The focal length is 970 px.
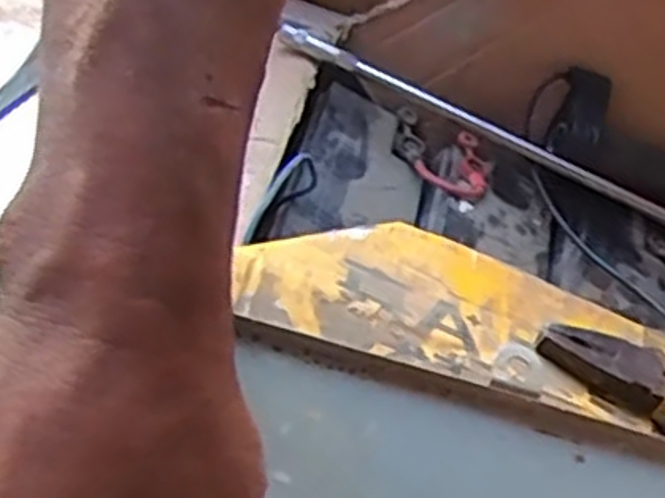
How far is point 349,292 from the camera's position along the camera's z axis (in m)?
0.424

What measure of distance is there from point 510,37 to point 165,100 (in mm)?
394

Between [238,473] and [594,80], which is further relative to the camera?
[594,80]

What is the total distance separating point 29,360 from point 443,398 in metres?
0.208

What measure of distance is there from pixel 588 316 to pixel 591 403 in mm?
58

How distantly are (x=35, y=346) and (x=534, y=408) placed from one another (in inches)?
9.14

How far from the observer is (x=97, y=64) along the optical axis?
22.4 cm

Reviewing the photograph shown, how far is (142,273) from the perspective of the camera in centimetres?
21.8

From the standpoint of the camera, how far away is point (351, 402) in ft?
1.254

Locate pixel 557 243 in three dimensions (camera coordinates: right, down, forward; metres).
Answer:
(0.136, -0.003, 0.576)

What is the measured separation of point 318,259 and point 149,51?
0.210 meters

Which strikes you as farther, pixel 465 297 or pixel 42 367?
pixel 465 297

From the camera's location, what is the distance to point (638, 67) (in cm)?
58.3

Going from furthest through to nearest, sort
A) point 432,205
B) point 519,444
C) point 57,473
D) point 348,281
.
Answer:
point 432,205, point 348,281, point 519,444, point 57,473

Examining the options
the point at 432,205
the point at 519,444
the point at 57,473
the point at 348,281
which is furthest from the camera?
the point at 432,205

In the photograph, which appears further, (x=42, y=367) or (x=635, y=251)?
(x=635, y=251)

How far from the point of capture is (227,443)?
0.742ft

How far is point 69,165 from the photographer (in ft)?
0.748

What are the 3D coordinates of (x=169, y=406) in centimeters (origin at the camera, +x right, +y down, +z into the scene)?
(-3.6, 3.5, 21.7)

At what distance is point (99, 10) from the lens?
0.749ft

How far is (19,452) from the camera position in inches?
8.42

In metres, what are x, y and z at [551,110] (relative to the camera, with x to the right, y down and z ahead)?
(0.133, -0.084, 0.584)
